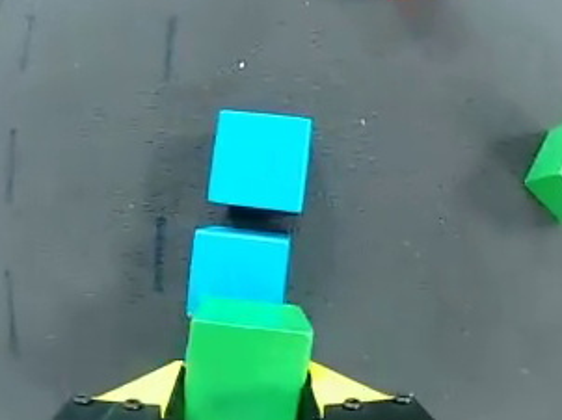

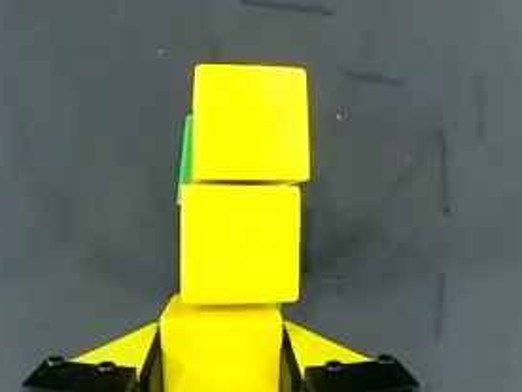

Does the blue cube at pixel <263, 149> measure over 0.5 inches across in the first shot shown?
Yes
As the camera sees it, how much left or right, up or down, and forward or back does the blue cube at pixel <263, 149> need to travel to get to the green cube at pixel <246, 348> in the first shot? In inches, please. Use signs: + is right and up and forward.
[-0.2, -2.1, -1.2]
